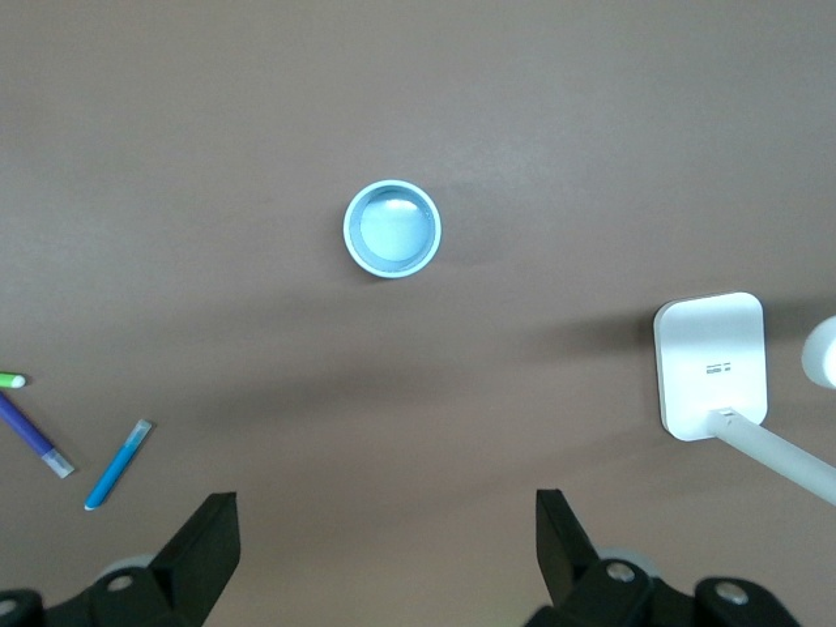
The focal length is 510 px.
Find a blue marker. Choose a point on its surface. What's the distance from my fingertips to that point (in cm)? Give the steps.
Where the fingertips would meet: pixel (387, 499), depth ≈ 16.4 cm
Blue marker: pixel (128, 450), depth ≈ 59.5 cm
Ahead = object depth - fingertip depth = 59.5 - 16.4 = 43.1 cm
Right of the fingertips ≈ -33.6 cm
Down from the fingertips ≈ 10.0 cm
Total distance = √(ahead² + right² + down²) = √(43.1² + (-33.6)² + 10.0²) = 55.6 cm
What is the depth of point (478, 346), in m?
0.585
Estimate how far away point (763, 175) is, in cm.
55.1
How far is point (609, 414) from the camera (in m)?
0.600
